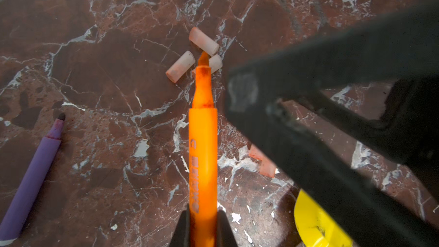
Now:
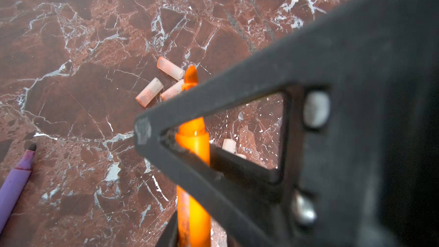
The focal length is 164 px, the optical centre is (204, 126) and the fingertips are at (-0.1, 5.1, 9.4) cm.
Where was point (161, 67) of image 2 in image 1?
[193, 39]
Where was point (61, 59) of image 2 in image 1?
[86, 24]
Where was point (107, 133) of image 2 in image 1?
[136, 108]
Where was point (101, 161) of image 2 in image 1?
[130, 137]
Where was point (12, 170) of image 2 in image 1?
[44, 139]
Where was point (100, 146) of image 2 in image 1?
[128, 120]
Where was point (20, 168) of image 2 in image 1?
[51, 137]
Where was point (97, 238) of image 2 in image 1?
[126, 211]
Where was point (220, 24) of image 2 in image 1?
out of view
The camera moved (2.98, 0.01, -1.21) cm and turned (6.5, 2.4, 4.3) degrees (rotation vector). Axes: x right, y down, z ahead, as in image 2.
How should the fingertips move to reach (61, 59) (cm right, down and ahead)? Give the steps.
Match in image 1: (86, 24)
Lens distortion: small
Corrected for the turn = (86, 24) rotated by (-6.5, -2.4, -4.3) degrees = (76, 54)
Shift in x = 76 - 61 = 15 px
Pixels from centre = 76 - 204 = -128 px
Depth = (focal length * move right - pixels from centre * move ahead) / shift = (164 * 2.98 - (-128) * (-1.21)) / 15 = (488.72 - 154.88) / 15 = 333.84 / 15 = 22.3 cm
Right of the camera ≈ -19.5 cm
Down from the camera ≈ -8.5 cm
From the fingertips = (right, down, depth) - fingertips = (-19.5, -8.5, 22.3) - (-0.1, 5.1, 9.4) = (-19.4, -13.6, 12.9) cm
Between the fingers? no
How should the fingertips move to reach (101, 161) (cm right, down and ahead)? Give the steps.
Match in image 1: (130, 137)
Lens distortion: small
Corrected for the turn = (130, 137) rotated by (-6.5, -2.4, -4.3) degrees = (122, 162)
Shift in x = 122 - 101 = 21 px
Pixels from centre = 122 - 204 = -82 px
Depth = (focal length * move right - pixels from centre * move ahead) / shift = (164 * 2.98 - (-82) * (-1.21)) / 21 = (488.72 - 99.22) / 21 = 389.5 / 21 = 18.5 cm
Right of the camera ≈ -11.6 cm
Down from the camera ≈ 3.7 cm
From the fingertips = (right, down, depth) - fingertips = (-11.6, 3.7, 18.5) - (-0.1, 5.1, 9.4) = (-11.5, -1.4, 9.1) cm
Between the fingers? no
